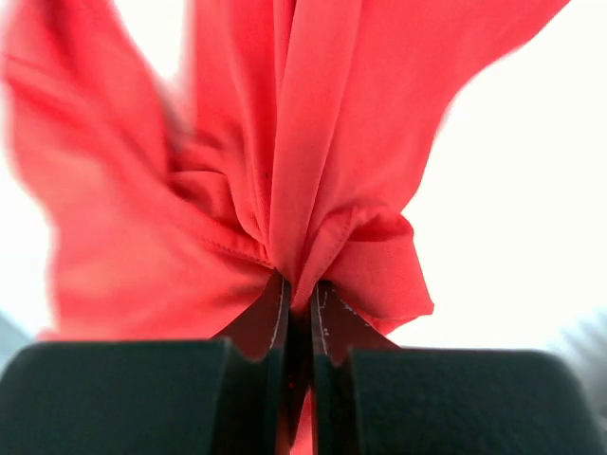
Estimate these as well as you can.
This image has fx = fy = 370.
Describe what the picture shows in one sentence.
A dark two-fingered gripper pinches a bunched-up piece of red fabric over a bright white, blurry background.
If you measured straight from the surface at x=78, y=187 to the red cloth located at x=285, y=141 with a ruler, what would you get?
Approximately 13.1 centimetres.
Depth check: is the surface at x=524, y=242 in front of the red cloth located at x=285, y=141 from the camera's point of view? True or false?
False.
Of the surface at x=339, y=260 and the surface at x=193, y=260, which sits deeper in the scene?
The surface at x=193, y=260.
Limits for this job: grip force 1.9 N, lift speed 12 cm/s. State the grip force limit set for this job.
1.9 N
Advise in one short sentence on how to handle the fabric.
Keep a firm pinch on the gathered folds and move it slowly so it doesn't slip or snag.
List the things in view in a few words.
Red fabric, dark gripper fingers, white background
